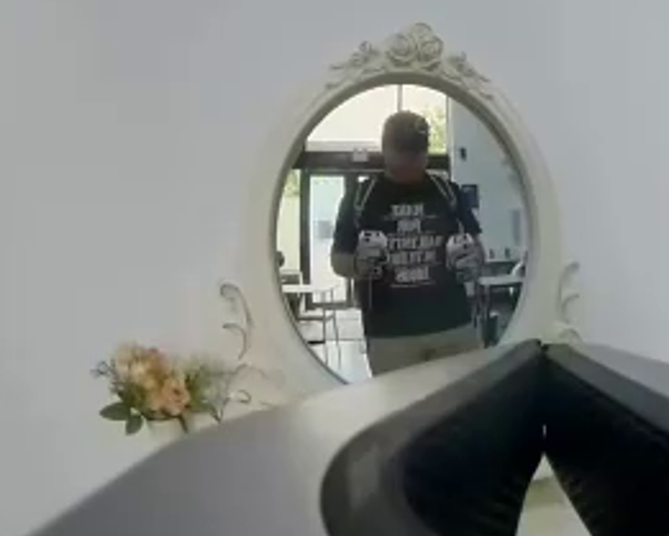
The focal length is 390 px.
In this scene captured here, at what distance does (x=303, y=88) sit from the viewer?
649mm

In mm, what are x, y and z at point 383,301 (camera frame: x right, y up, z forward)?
(80, -58, 699)

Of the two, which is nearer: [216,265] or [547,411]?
[547,411]

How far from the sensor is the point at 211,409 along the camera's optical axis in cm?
68.9

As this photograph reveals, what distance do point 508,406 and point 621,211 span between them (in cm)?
76.4

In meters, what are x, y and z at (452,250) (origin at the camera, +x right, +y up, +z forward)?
(0.203, 0.027, 0.684)

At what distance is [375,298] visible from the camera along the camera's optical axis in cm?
69.8

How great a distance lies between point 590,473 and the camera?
0.084 meters

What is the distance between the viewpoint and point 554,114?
628 mm

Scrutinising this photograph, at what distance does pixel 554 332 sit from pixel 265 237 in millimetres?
528

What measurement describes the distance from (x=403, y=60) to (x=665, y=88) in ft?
2.180

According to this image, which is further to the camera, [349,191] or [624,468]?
[349,191]

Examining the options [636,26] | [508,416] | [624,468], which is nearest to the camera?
[624,468]

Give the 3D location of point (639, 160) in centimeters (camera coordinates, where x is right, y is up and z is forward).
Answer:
(63.5, 21.0, 62.9)

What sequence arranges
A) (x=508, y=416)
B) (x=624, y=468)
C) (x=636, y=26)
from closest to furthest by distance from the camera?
(x=624, y=468) < (x=508, y=416) < (x=636, y=26)

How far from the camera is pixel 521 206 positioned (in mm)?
661

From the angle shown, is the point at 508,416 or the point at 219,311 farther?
the point at 219,311

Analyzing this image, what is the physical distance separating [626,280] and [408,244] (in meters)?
0.455

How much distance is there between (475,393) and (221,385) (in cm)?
65.6

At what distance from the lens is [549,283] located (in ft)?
2.111

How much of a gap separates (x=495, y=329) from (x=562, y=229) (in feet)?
0.750

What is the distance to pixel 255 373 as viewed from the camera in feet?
2.256

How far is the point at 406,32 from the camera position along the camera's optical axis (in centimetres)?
61.8
